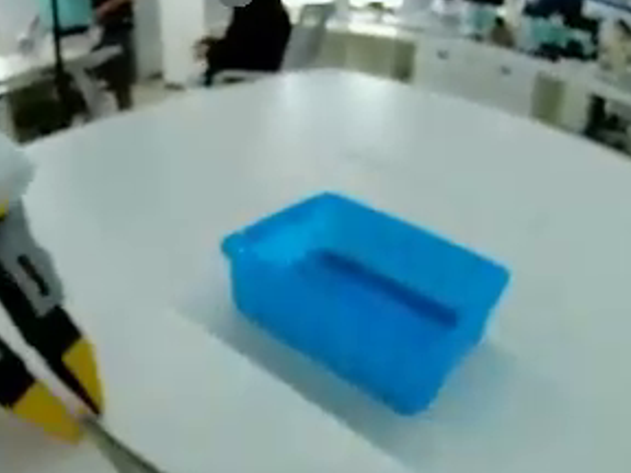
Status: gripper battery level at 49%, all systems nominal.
**The spot at pixel <551, 200> and the spot at pixel <49, 239>: which is further from the camera?**
The spot at pixel <551, 200>.

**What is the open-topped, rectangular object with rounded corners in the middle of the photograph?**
A plastic container

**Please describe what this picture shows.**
A blue plastic container rests on a white table in a room with desks and seated people in the background, and part of a black and yellow gripper is visible at the left.

**What distance is the spot at pixel <117, 261> from the camera at, in mm?**
About 379 millimetres.

**Can you tell me which is farther away, the container at pixel <364, 285> or the spot at pixel <356, 412>?**
The container at pixel <364, 285>.

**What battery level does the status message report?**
49%

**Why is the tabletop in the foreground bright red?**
The tabletop is not red; it is white.

**The spot at pixel <73, 145> is how far from the camera, in mm?**
About 670 millimetres.

